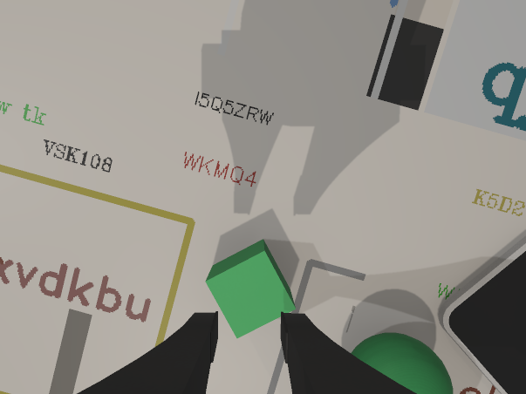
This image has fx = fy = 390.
If I wanted my jaws lined up with the ball at pixel (408, 365), how far would I slide sideways? Reply in plain English. It's 6.5cm right.
you need to point at the surface at (397, 375) - up or down in your camera picture? Reply in plain English. Down in the wrist-cam view.
The gripper tips — how far from the block at pixel (249, 288)? Reply in plain English. The block at pixel (249, 288) is 3.6cm away.
How far in the gripper's pointing direction does the surface at (454, 255) lie beyond the fingertips? Reply in plain English. It's 6.3cm.
Please state the horizontal and vertical adjustment that aligns the gripper's axis with the surface at (454, 255). Reply in plain English. About 10.1cm right and 1.2cm up.
What lateral and vertical jog brings the TCP onto the line toward the surface at (450, 133)? Reply in plain English. About 9.7cm right and 7.1cm up.
